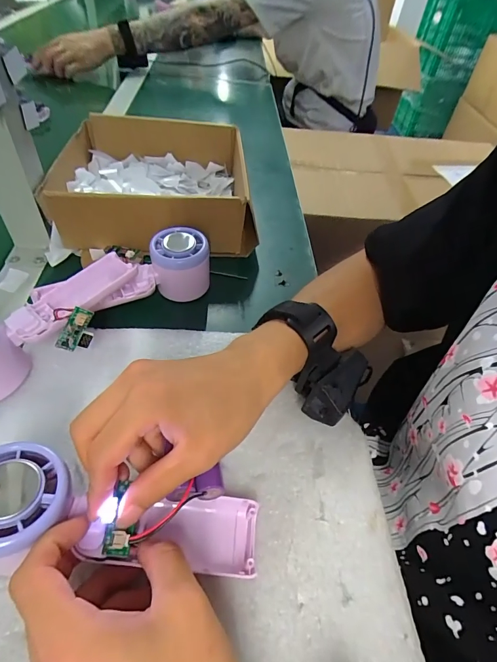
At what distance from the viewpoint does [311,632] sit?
0.674 feet

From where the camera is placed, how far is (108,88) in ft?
2.794

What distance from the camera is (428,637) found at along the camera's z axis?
8.07 inches

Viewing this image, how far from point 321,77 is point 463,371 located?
3.731ft

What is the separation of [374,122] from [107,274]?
1.369 m

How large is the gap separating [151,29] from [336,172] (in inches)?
19.87

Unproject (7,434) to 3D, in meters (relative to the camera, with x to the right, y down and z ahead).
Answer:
(-0.170, 0.073, 0.259)

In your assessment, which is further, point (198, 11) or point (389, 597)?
point (198, 11)

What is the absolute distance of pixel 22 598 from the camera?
156mm

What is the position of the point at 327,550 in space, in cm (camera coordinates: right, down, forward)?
(5.0, 13.9, 23.1)

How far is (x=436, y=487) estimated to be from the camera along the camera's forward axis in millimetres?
238

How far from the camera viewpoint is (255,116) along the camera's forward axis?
808 millimetres

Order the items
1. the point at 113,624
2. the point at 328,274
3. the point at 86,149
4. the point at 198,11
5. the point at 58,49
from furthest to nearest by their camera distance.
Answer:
the point at 198,11
the point at 58,49
the point at 86,149
the point at 328,274
the point at 113,624

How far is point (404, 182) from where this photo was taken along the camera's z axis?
819 mm

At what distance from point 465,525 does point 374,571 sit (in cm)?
6.3

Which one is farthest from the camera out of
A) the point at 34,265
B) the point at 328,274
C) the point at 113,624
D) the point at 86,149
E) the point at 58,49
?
the point at 58,49

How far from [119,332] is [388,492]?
26.8 cm

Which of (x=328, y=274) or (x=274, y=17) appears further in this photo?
(x=274, y=17)

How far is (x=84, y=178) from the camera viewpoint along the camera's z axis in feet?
1.497

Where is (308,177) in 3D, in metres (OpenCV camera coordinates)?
(0.129, -0.328, 0.785)

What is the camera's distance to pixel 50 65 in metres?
0.776

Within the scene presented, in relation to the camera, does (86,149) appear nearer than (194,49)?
Yes

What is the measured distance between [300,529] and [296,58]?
4.021ft
